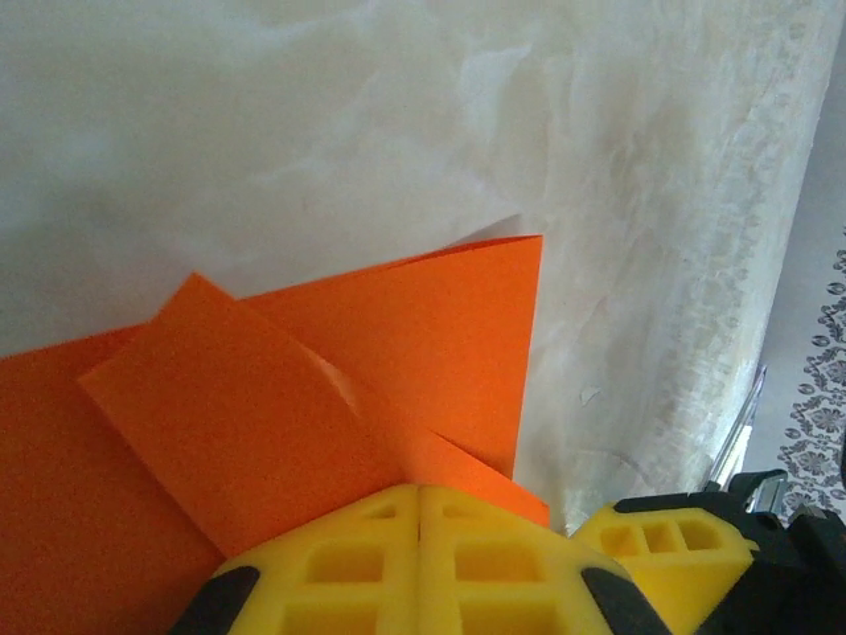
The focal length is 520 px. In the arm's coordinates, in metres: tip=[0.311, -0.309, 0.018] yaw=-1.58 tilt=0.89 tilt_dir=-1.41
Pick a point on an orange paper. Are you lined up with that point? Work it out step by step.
Orange paper: pixel (395, 345)
Where the gripper would land, going straight down: (403, 503)
Offset right in the picture ≈ -0.004 m
Offset up in the picture ≈ 0.033 m
Picture right, in the arm's axes = (cos(yaw), sin(yaw)) = (cos(-1.58), sin(-1.58)) = (-0.009, -1.000)
Picture up, in the arm's axes = (-sin(yaw), cos(yaw)) = (1.000, -0.009)
Move = offset right × picture right + offset up × picture up = -0.004 × (-0.009, -1.000) + 0.033 × (1.000, -0.009) = (0.033, 0.004) m
New position = tip + move = (0.311, -0.309) + (0.033, 0.004) = (0.344, -0.305) m
Distance to move = √(0.033² + 0.004²) = 0.033 m
Lined up (within 0.02 m)? 0.033 ≥ 0.02, so no
